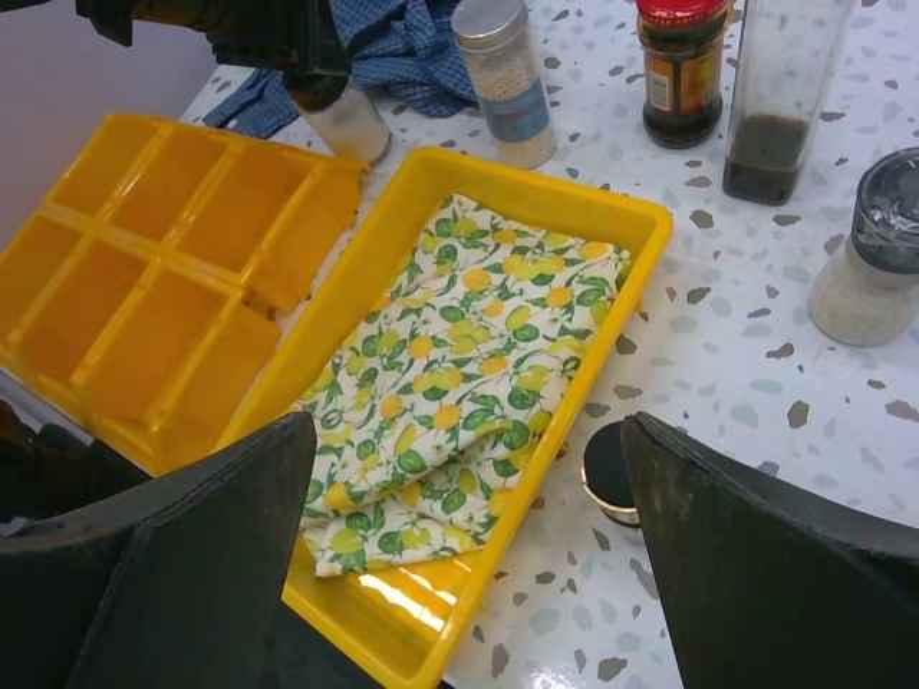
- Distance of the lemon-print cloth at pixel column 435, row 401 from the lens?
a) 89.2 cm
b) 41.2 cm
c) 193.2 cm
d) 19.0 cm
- b) 41.2 cm
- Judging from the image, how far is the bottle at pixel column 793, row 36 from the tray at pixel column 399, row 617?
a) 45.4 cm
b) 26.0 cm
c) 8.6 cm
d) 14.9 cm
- a) 45.4 cm
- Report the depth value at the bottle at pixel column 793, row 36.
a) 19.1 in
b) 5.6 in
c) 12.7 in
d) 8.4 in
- c) 12.7 in
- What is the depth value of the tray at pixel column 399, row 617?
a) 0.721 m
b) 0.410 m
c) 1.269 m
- b) 0.410 m
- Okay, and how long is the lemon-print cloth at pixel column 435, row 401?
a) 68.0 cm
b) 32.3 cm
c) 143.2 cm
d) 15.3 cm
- b) 32.3 cm
